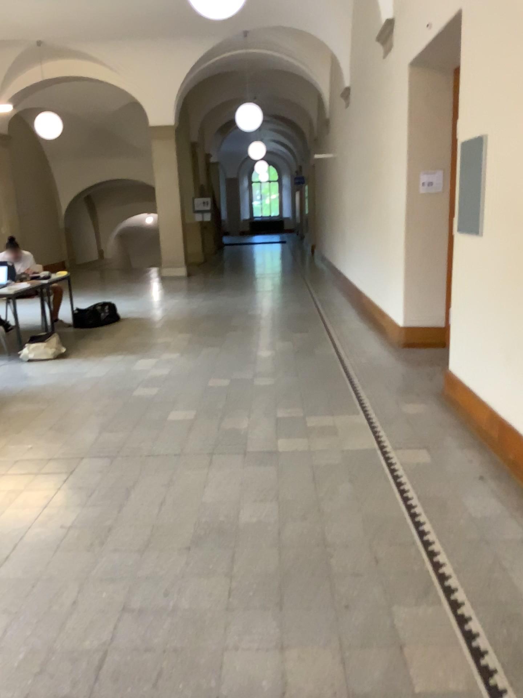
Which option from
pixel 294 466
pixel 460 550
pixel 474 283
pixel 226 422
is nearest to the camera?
pixel 460 550

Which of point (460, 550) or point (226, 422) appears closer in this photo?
point (460, 550)

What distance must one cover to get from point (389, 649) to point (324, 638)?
0.22 metres

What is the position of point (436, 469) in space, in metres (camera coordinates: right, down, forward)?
(0.99, 0.72, 3.21)

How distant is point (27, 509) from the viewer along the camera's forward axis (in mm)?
2906

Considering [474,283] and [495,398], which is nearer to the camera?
[495,398]

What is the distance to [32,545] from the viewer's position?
8.50 ft

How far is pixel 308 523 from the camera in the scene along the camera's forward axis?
2703mm

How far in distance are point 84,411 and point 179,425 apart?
33.3 inches

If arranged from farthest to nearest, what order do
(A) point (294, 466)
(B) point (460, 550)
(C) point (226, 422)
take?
(C) point (226, 422) → (A) point (294, 466) → (B) point (460, 550)

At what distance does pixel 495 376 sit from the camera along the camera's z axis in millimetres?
3412

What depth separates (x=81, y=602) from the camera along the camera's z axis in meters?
2.20

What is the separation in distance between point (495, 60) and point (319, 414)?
2461 millimetres

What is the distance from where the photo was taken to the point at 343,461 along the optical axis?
3.37 m

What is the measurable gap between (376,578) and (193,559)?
0.77 m

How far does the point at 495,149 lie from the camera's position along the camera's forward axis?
331cm

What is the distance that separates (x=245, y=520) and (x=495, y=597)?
1136mm

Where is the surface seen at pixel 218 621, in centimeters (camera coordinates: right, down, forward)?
(-15, 102, 208)

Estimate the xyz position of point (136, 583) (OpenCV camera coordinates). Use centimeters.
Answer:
(-50, 98, 231)

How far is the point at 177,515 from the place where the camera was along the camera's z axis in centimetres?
281

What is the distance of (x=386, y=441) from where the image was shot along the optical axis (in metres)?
3.62

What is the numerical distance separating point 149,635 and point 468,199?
306 cm
